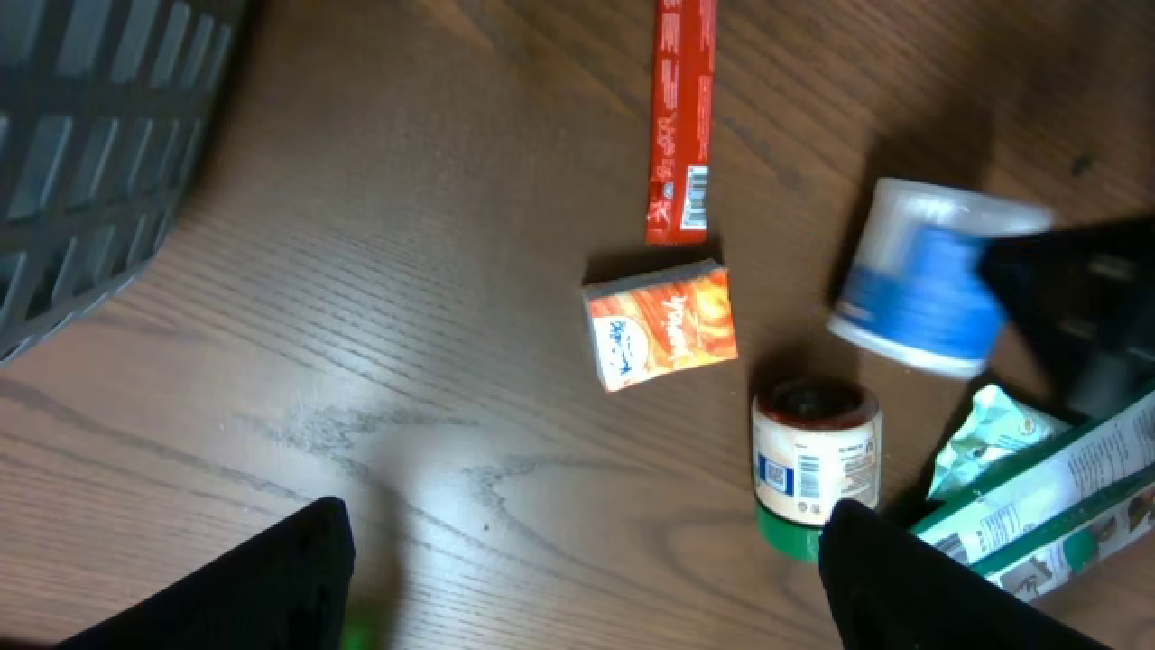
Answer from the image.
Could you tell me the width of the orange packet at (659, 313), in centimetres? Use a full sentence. The orange packet at (659, 313) has a width of 7.0 centimetres.
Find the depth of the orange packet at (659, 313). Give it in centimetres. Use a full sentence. The range from the camera to the orange packet at (659, 313) is 29.3 centimetres.
